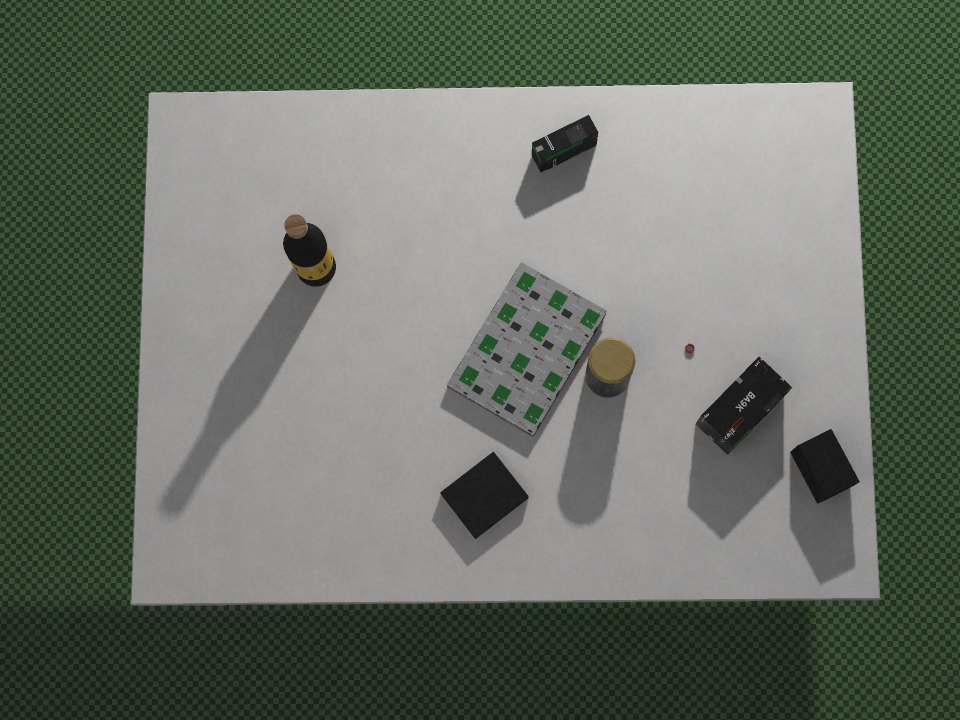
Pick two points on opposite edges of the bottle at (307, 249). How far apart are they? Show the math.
Actual size ≈ 5.8 cm
Opposite edges: (289, 259), (325, 241)
Size in the image = √((325 - 289)² + (259 - 241)²) = 40 px
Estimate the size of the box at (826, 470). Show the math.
Actual size ≈ 8.4 cm
Opposite edges: (810, 439), (838, 492)
Size in the image = √((838 - 810)² + (492 - 439)²) = 60 px
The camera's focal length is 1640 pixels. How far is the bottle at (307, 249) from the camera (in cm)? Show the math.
Distance from the camera = focal length · actual size / size in the image = 1640 · 5.8 / 40 = 237.8 cm
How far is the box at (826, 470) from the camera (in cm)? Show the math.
Distance from the camera = focal length · actual size / size in the image = 1640 · 8.4 / 60 = 229.6 cm
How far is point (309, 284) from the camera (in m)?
2.448
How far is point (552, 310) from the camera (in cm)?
241.8
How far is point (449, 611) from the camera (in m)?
3.178
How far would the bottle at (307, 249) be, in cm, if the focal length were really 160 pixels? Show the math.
Distance from the camera = focal length · actual size / size in the image = 160 · 5.8 / 40 = 23.2 cm
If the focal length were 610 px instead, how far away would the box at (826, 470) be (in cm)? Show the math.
Distance from the camera = focal length · actual size / size in the image = 610 · 8.4 / 60 = 85.4 cm
